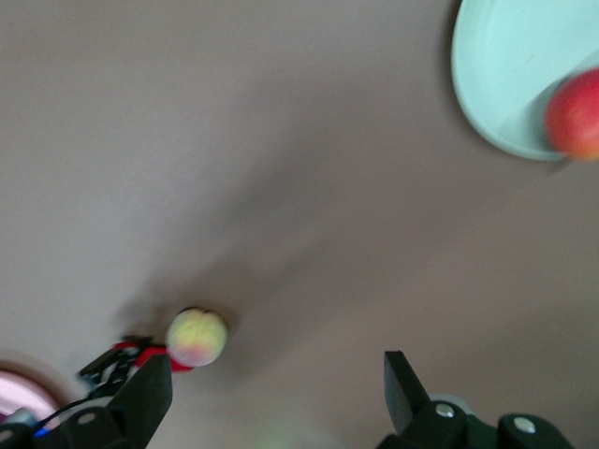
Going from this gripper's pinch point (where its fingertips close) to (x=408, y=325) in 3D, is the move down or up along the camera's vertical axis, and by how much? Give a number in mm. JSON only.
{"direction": "down", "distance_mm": 82}

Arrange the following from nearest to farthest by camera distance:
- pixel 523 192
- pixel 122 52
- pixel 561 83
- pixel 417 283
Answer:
pixel 561 83 < pixel 122 52 < pixel 523 192 < pixel 417 283

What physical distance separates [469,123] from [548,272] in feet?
0.748

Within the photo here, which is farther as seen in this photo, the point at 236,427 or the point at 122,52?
the point at 236,427

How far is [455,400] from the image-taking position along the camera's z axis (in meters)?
0.571

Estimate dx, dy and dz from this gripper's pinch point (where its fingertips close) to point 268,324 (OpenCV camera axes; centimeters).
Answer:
(-3.9, 8.5, 37.1)

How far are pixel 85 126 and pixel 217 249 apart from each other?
0.690 ft

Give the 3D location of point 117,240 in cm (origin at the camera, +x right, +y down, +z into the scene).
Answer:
(-24.5, 2.0, 47.9)

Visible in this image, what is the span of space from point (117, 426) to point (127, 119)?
37.9 centimetres

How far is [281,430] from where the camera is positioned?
64.1cm

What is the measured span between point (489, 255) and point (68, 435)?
17.92 inches

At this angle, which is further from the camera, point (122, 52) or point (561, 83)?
point (122, 52)

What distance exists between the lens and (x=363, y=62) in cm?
35.3

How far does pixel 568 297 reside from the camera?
0.463 metres

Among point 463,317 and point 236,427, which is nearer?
point 463,317

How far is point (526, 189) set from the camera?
399mm

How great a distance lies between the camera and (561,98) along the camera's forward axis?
32.5 cm

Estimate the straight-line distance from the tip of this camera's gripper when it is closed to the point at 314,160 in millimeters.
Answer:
279

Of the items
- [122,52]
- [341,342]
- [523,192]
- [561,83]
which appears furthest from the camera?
[341,342]

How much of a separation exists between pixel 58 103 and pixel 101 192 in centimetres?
10.9

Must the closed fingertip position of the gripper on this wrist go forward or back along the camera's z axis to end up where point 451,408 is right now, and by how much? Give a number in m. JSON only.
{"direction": "back", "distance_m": 0.061}

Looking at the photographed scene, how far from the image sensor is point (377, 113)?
1.231ft

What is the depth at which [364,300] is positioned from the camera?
0.498m

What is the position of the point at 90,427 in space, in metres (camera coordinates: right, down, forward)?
(-0.058, 0.055, 0.098)

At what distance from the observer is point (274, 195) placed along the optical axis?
0.433 metres

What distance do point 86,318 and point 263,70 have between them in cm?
45.5

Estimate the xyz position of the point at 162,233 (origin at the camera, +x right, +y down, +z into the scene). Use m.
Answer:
(-0.182, 0.010, 0.473)
